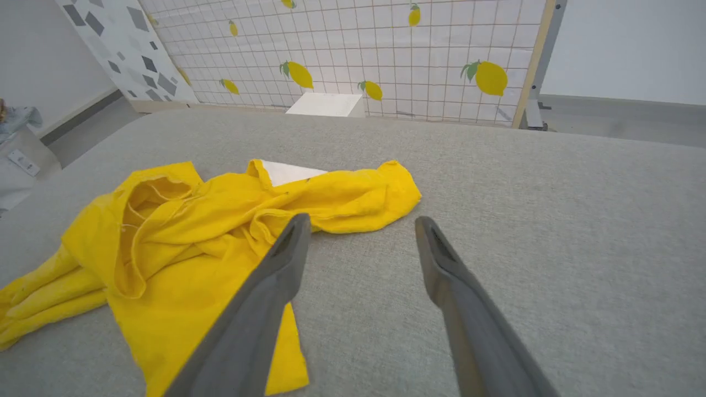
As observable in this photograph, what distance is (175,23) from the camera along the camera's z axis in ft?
3.056

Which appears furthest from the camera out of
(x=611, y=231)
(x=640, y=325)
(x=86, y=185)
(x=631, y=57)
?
(x=631, y=57)

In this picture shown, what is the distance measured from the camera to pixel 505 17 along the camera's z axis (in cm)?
60.7

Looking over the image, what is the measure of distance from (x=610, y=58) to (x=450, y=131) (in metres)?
0.775

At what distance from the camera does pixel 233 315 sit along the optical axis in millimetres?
66

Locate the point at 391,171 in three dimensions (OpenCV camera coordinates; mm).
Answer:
(35, -24, 253)

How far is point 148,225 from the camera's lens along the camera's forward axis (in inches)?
7.62

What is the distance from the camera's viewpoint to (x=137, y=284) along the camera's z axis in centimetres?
19.4

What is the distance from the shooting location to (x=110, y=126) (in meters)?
1.393

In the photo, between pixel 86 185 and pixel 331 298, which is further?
pixel 86 185

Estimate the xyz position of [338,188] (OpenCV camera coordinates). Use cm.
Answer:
(-1.3, -0.7, 22.7)

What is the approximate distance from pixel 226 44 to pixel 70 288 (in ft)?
3.132

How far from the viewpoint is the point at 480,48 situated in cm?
67.1

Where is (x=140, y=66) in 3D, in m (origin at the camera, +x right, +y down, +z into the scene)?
(-0.932, -0.570, 1.148)

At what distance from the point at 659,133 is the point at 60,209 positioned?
4.463 feet

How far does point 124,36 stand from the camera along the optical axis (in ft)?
3.425

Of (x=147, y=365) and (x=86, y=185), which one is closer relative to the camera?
(x=147, y=365)

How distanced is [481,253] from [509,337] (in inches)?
5.97

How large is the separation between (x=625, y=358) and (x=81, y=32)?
184.5 centimetres

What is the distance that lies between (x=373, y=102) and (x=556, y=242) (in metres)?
0.776

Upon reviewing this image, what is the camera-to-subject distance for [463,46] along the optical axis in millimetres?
682

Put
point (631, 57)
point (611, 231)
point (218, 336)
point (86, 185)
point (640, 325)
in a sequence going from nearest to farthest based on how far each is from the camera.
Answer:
point (218, 336) < point (640, 325) < point (611, 231) < point (86, 185) < point (631, 57)

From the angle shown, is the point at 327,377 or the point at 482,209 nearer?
the point at 327,377
